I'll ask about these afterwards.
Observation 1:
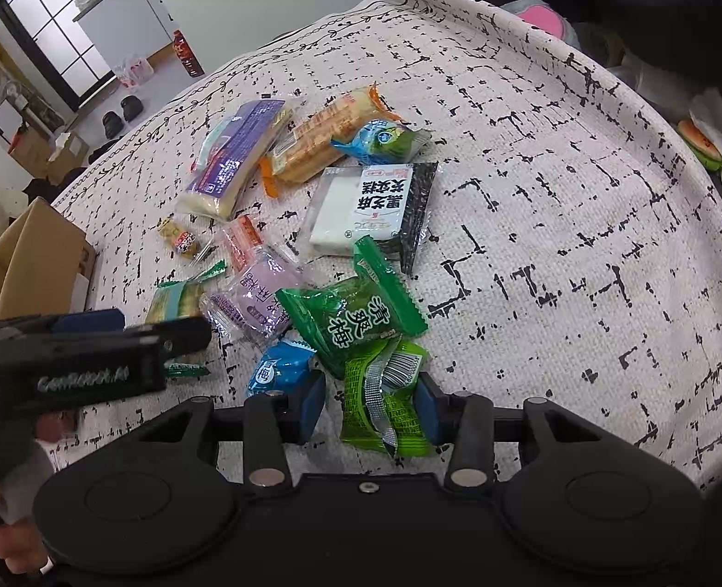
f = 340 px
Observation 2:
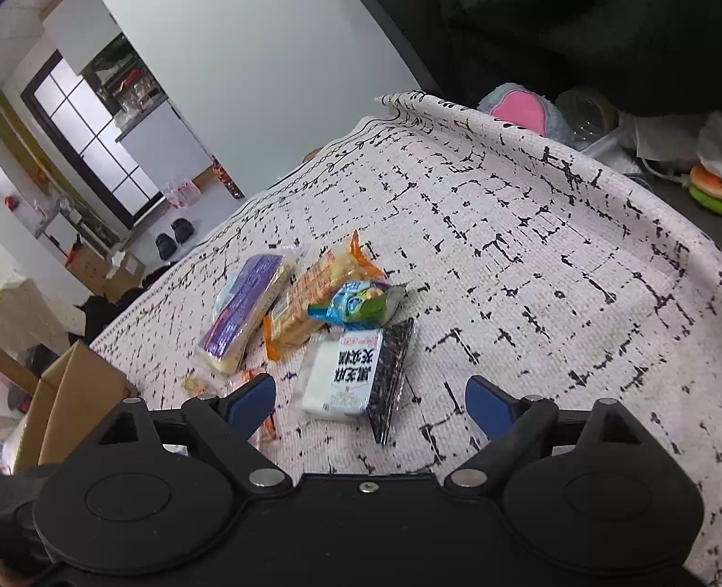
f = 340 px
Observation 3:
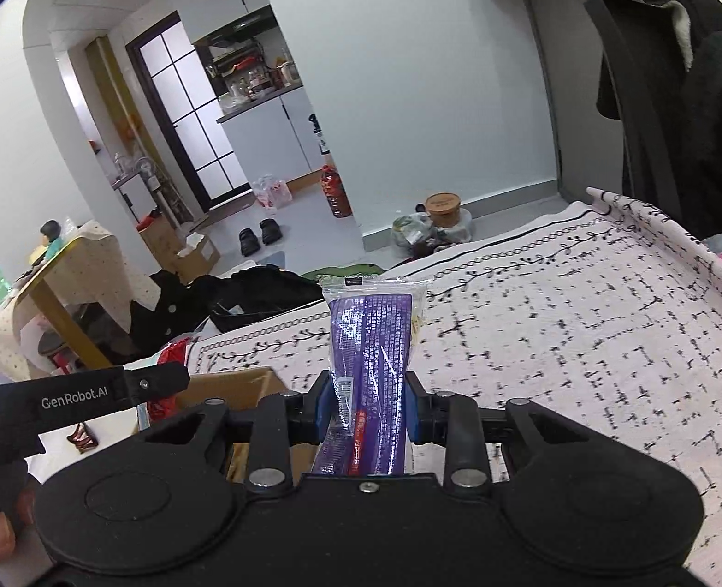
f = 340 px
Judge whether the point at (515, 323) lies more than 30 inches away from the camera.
No.

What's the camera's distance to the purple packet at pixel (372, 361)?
Approximately 5.1 inches.

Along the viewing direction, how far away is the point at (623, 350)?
It's roughly 9.4 inches from the lens.

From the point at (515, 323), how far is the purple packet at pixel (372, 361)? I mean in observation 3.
Roughly 9.6 inches.

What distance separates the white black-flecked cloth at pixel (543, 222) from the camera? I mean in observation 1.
Approximately 6.7 inches.

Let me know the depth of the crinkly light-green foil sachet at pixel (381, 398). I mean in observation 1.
4.9 inches from the camera.

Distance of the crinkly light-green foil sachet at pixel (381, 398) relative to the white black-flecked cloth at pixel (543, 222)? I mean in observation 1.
It's about 5.1 inches.

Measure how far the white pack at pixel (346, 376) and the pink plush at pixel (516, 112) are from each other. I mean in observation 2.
It's about 9.4 inches.

